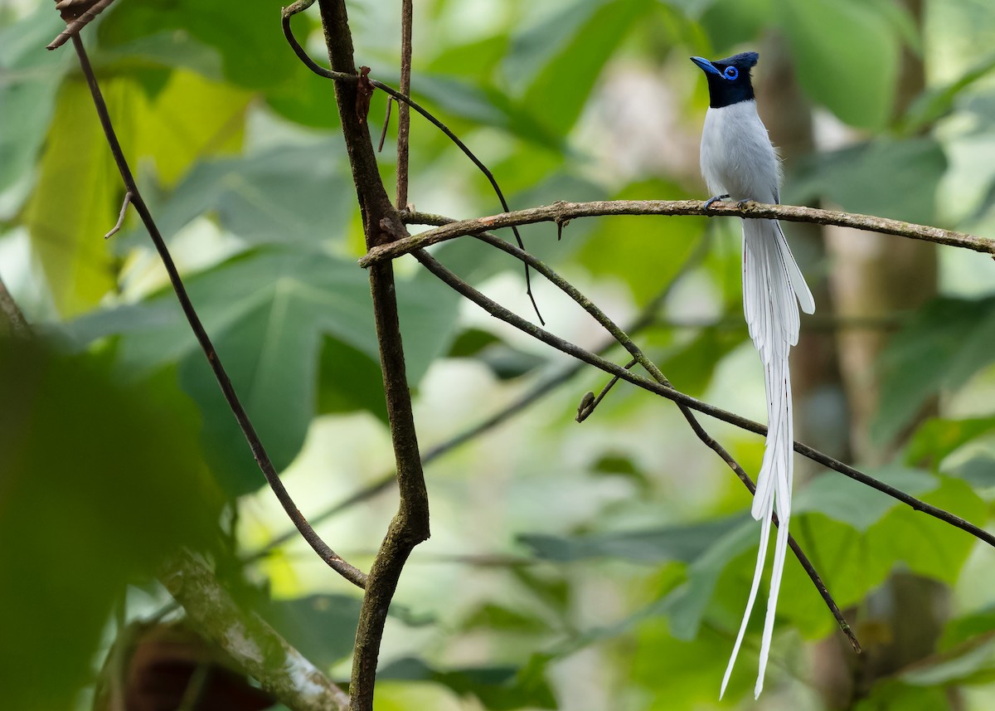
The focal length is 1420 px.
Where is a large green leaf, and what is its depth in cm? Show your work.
Pixel: (275, 344)
Endpoints: (81, 338), (454, 314)
Span in pixels = sqrt((454 - 81)**2 + (338 - 314)**2) = 374 px
Real span ~ 31.2 cm
Depth = focal length * real span / span in pixels = 1420 * 31.2 / 374 = 118.5 cm
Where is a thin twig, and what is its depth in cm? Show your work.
Pixel: (204, 338)
Endpoints: (73, 35), (355, 585)
Span in pixels = sqrt((355 - 73)**2 + (585 - 35)**2) = 618 px
Real span ~ 32.3 cm
Depth = focal length * real span / span in pixels = 1420 * 32.3 / 618 = 74.2 cm
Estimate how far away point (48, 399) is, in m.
0.433
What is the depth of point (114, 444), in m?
0.433
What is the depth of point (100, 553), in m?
0.433
